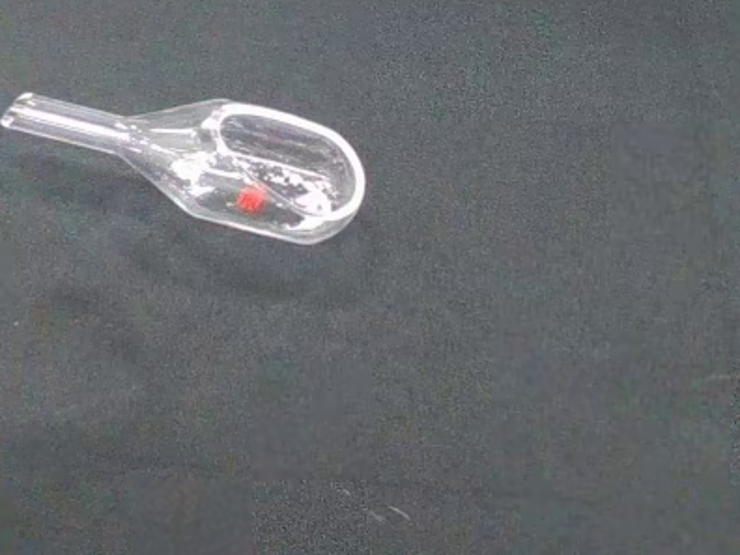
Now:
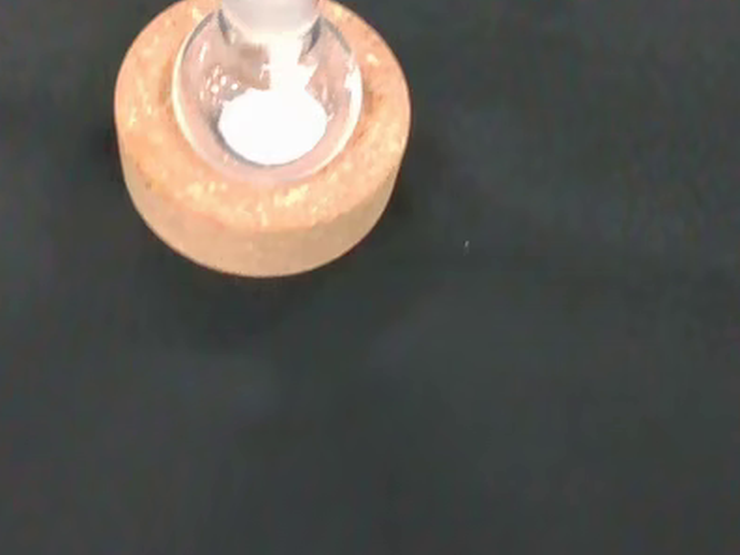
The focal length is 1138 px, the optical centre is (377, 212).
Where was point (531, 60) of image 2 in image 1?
[64, 498]
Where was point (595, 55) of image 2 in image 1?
[151, 471]
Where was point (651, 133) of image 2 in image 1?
out of view
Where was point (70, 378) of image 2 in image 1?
out of view
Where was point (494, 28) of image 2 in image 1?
[15, 461]
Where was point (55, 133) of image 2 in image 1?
out of view
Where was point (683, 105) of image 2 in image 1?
[266, 522]
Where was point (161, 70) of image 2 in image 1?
out of view
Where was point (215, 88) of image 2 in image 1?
out of view
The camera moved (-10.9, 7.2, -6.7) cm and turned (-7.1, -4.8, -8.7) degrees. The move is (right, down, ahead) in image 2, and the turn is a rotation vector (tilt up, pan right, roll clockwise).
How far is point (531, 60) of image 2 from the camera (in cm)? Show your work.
Same point in image 1: (64, 498)
Lens distortion: small
Without the rotation = (64, 498) rotated by (7.1, 4.8, 8.7) degrees = (142, 307)
Disparity in x = 142 - 531 = -389 px
Pixels from centre = 142 - 377 = -235 px
Depth = (focal length * move right - pixels from centre * move ahead) / disparity = (1138 * (-10.9) - (-235) * (-6.7)) / (-389) = (-12404.2 - 1574.5) / (-389) = -13978.7 / (-389) = 35.9 cm
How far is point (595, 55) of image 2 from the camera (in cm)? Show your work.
Same point in image 1: (151, 471)
Lens distortion: small
Without the rotation = (151, 471) rotated by (7.1, 4.8, 8.7) degrees = (227, 295)
Disparity in x = 227 - 595 = -368 px
Pixels from centre = 227 - 377 = -150 px
Depth = (focal length * move right - pixels from centre * move ahead) / disparity = (1138 * (-10.9) - (-150) * (-6.7)) / (-368) = (-12404.2 - 1005) / (-368) = -13409.2 / (-368) = 36.4 cm
